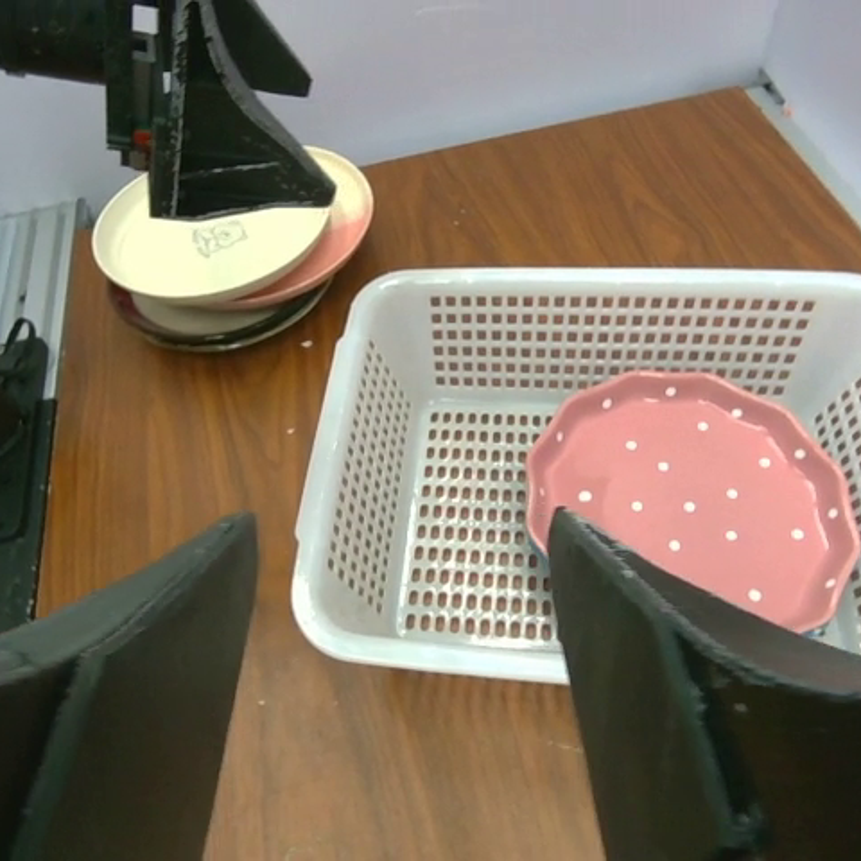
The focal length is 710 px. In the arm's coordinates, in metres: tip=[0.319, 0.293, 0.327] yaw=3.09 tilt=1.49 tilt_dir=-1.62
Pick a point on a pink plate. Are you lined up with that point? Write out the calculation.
Pink plate: pixel (689, 467)
Going straight down, the gripper lands at: (457, 780)
Gap right in the image ≈ 0.159 m
Gap up in the image ≈ 0.174 m
Image right, in the arm's axes = (cos(yaw), sin(yaw)) = (cos(3.09), sin(3.09)) = (-0.999, 0.052)
Image up, in the arm's axes = (-sin(yaw), cos(yaw)) = (-0.052, -0.999)
Move = gap right × image right + gap up × image up = 0.159 × (-0.999, 0.052) + 0.174 × (-0.052, -0.999) = (-0.168, -0.166) m
Target = tip + move = (0.319, 0.293) + (-0.168, -0.166) = (0.151, 0.127) m
Length of the move = √((-0.168)² + (-0.166)²) = 0.236 m
Lined up (within 0.02 m)? 0.236 ≥ 0.02, so no
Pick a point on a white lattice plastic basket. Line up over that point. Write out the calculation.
White lattice plastic basket: pixel (418, 574)
Going straight down, the gripper lands at: (457, 780)
Gap right in the image ≈ -0.020 m
Gap up in the image ≈ 0.126 m
Image right, in the arm's axes = (cos(yaw), sin(yaw)) = (cos(3.09), sin(3.09)) = (-0.999, 0.052)
Image up, in the arm's axes = (-sin(yaw), cos(yaw)) = (-0.052, -0.999)
Move = gap right × image right + gap up × image up = -0.020 × (-0.999, 0.052) + 0.126 × (-0.052, -0.999) = (0.013, -0.127) m
Target = tip + move = (0.319, 0.293) + (0.013, -0.127) = (0.332, 0.166) m
Length of the move = √(0.013² + (-0.127)²) = 0.128 m
Already lined up (within 0.02 m)? 0.128 ≥ 0.02, so no
